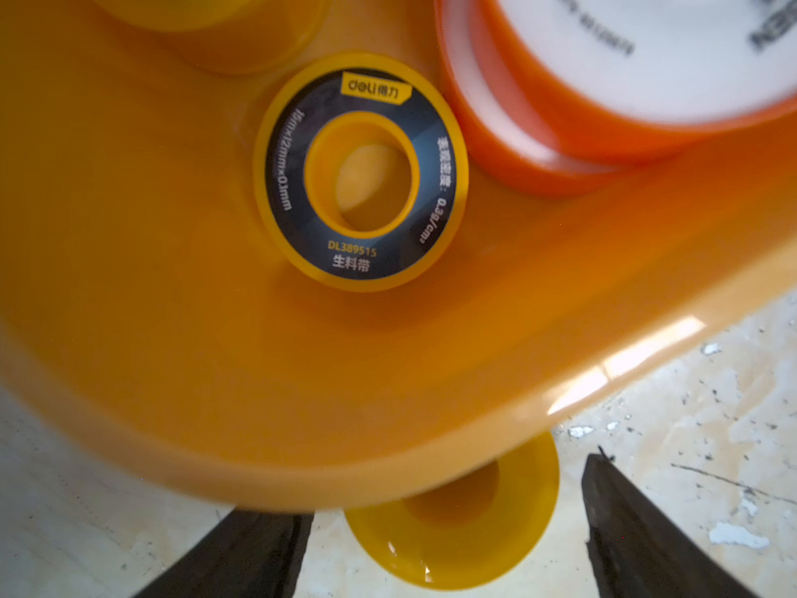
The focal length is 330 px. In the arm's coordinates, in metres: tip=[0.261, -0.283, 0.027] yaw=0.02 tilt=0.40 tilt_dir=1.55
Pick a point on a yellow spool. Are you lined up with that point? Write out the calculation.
Yellow spool: pixel (456, 544)
Where the gripper would land: (441, 478)
Gap right in the image: about 0.004 m
Gap up in the image: about -0.012 m
Image right, in the arm's axes = (cos(yaw), sin(yaw)) = (cos(0.02), sin(0.02)) = (1.000, 0.020)
Image up, in the arm's axes = (-sin(yaw), cos(yaw)) = (-0.020, 1.000)
Move = gap right * image right + gap up * image up = 0.004 * (1.000, 0.020) + (-0.012) * (-0.020, 1.000) = (0.004, -0.012) m
Target = tip + move = (0.261, -0.283) + (0.004, -0.012) = (0.265, -0.295) m
Length of the move = sqrt(0.004^2 + (-0.012)^2) = 0.013 m
Lined up (within 0.02 m)? 0.013 < 0.02, so yes
